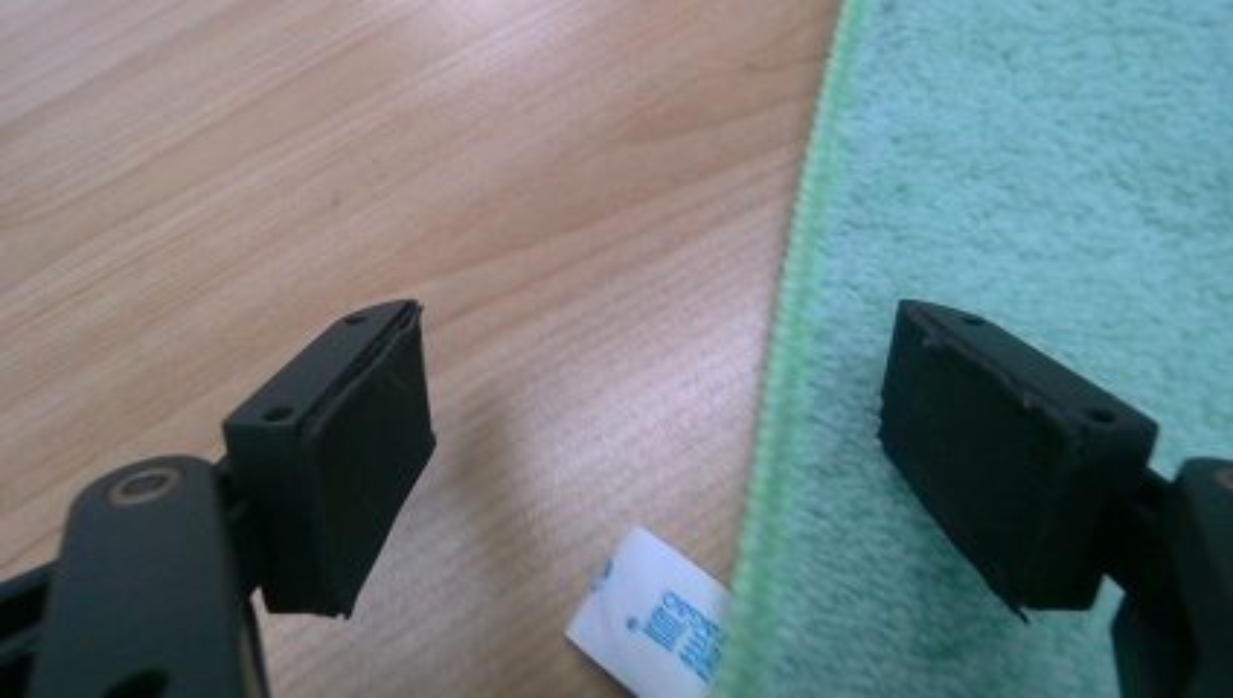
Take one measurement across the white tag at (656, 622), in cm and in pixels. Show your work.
True size ≈ 2.2 cm
Edges: (598, 581), (716, 666)
Apparent size = √((716 - 598)² + (666 - 581)²) = 145 px
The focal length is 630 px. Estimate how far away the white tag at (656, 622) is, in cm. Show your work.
Distance = focal length · true size / apparent size = 630 · 2.2 / 145 = 9.6 cm
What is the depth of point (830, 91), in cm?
13.0
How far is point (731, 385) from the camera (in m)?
0.11
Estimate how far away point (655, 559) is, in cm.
10.1
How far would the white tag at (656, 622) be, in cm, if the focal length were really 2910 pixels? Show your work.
Distance = focal length · true size / apparent size = 2910 · 2.2 / 145 = 44.2 cm
